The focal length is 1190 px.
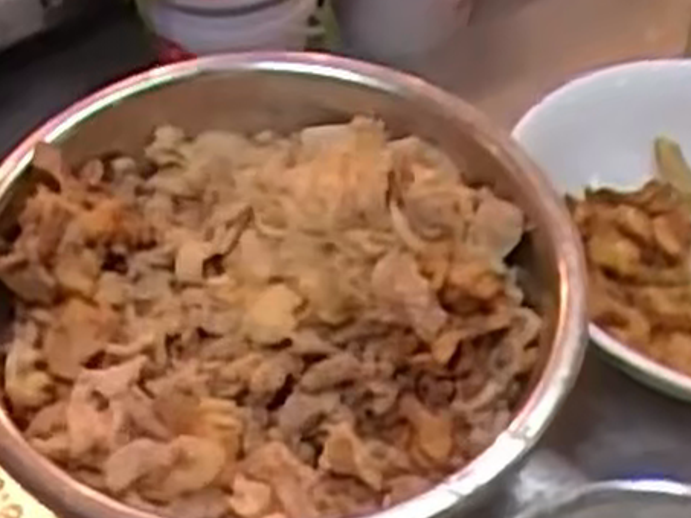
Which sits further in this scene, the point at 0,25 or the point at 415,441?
the point at 0,25

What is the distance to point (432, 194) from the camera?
0.527 m

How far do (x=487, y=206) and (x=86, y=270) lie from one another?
0.183 metres

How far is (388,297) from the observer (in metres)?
0.514

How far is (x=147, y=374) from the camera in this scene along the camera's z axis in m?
0.502

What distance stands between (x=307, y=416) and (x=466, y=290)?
0.289 feet

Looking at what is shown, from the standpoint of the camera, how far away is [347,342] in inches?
20.96

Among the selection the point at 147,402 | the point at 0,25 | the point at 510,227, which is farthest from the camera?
the point at 0,25

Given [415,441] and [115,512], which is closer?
[115,512]

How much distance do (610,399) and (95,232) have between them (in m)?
0.254

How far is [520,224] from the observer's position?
53.5cm

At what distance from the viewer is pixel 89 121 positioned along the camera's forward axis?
0.560 metres

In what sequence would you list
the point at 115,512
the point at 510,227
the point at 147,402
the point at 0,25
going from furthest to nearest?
the point at 0,25, the point at 510,227, the point at 147,402, the point at 115,512

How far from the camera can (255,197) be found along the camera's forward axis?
0.572 meters

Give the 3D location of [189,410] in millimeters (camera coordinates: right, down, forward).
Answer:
(-66, 64, 499)

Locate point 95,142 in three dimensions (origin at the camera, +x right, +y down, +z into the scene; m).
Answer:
(-0.123, -0.057, 0.575)

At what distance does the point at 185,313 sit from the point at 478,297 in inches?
5.25

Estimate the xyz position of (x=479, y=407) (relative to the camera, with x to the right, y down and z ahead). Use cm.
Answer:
(5.6, 6.3, 51.4)

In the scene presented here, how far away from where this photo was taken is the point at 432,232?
0.526 meters

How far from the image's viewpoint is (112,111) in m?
0.569

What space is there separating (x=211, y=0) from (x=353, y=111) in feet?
2.814

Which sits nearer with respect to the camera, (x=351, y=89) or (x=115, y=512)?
(x=115, y=512)
